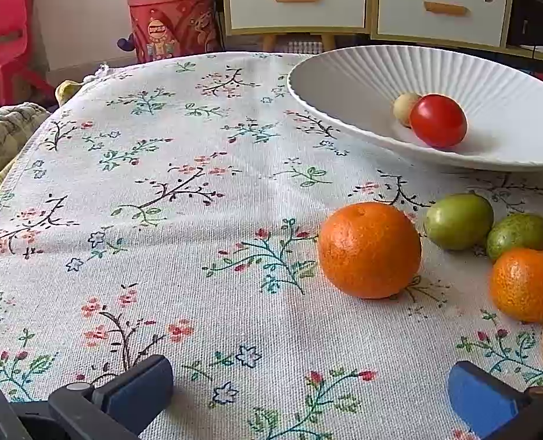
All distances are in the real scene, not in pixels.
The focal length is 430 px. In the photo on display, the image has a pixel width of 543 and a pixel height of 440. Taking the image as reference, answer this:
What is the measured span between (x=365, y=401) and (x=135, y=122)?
266 mm

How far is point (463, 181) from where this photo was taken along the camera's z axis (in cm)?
23.8

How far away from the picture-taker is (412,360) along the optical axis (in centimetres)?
14.7

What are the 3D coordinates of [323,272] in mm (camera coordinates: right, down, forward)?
(21, 21, 171)

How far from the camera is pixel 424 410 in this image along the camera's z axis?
13.0cm

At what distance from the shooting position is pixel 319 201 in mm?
224

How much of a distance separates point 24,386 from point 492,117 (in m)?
0.332

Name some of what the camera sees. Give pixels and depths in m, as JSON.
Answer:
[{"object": "floral tablecloth", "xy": [185, 237], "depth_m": 0.207}]

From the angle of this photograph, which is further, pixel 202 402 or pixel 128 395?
pixel 202 402

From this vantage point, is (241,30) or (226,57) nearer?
(226,57)

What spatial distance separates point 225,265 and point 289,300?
0.116 feet

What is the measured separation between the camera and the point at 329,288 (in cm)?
17.9

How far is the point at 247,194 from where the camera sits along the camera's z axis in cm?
23.5

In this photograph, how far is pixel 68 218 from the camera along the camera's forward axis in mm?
226

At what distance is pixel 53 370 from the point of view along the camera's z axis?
148 millimetres

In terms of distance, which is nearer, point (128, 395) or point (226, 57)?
point (128, 395)

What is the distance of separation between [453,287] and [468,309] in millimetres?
14

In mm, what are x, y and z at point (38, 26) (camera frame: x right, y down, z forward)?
(-890, -747, 1349)
